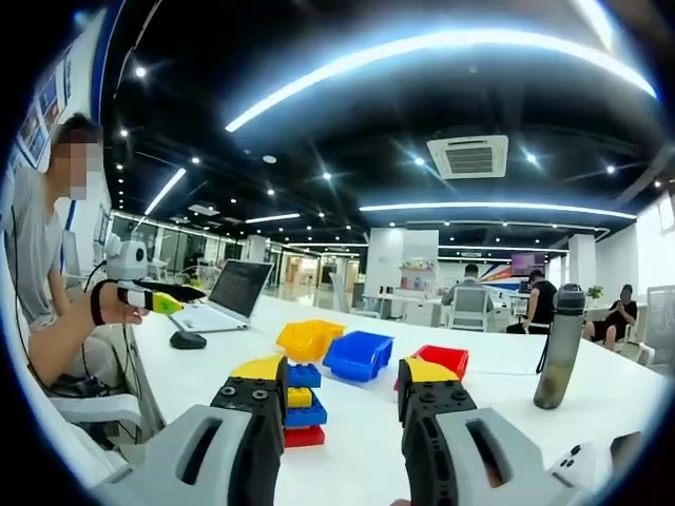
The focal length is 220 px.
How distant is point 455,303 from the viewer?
234.1cm

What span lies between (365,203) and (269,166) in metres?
2.021

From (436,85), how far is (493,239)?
15.861ft

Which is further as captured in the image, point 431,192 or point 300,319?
point 431,192

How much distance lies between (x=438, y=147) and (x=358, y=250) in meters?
3.274

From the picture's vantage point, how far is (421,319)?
3.052 metres

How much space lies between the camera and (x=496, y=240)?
4.952 m

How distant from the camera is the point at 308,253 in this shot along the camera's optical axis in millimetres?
4933

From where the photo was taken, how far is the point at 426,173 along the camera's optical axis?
304.8 centimetres

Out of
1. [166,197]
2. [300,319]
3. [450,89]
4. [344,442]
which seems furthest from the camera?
[166,197]

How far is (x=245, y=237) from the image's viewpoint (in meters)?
5.016

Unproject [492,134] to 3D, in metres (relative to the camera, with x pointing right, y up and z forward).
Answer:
(1.474, 1.189, 1.579)

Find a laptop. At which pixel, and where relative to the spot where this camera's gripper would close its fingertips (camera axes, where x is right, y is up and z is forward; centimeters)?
[234, 295], offset (-44.0, -10.7, 67.4)

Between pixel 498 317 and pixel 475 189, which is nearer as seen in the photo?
pixel 498 317

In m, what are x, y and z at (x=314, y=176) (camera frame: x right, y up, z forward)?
(-0.465, 1.327, 3.578)

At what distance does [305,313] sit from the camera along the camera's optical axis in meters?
1.199

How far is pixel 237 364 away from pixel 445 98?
8.334 ft

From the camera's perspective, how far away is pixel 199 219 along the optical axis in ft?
15.788
